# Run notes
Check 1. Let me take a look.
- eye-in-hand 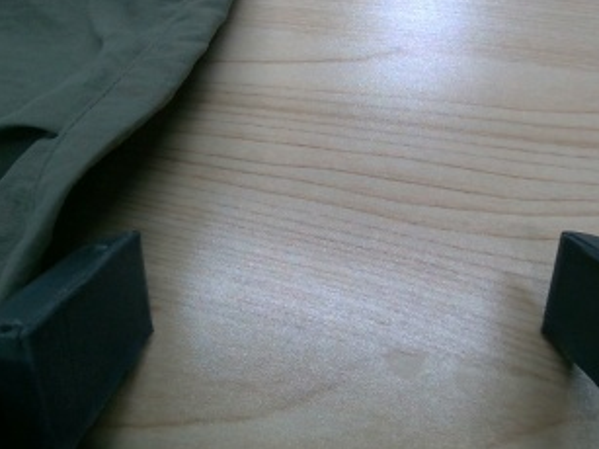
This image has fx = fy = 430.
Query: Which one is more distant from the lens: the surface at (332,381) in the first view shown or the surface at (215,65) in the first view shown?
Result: surface at (215,65) in the first view shown
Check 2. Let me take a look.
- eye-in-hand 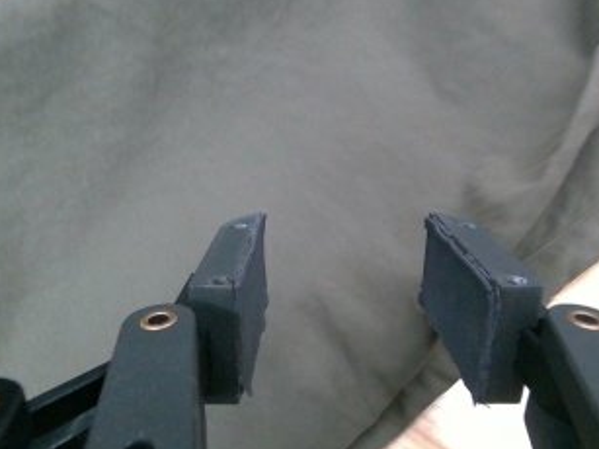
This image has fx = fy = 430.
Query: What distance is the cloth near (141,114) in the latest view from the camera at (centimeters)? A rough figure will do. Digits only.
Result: 20
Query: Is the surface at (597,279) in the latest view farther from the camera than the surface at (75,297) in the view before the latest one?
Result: yes
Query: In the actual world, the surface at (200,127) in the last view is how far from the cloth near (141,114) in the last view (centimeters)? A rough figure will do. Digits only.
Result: 3
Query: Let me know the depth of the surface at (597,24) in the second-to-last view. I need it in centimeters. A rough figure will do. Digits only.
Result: 14
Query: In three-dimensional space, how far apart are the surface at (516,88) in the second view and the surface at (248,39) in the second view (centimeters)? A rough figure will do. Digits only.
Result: 13
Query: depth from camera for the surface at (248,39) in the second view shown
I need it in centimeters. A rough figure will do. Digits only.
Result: 21
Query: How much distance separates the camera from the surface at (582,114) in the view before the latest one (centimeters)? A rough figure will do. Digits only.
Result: 12
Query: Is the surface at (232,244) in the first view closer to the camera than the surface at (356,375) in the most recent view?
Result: yes
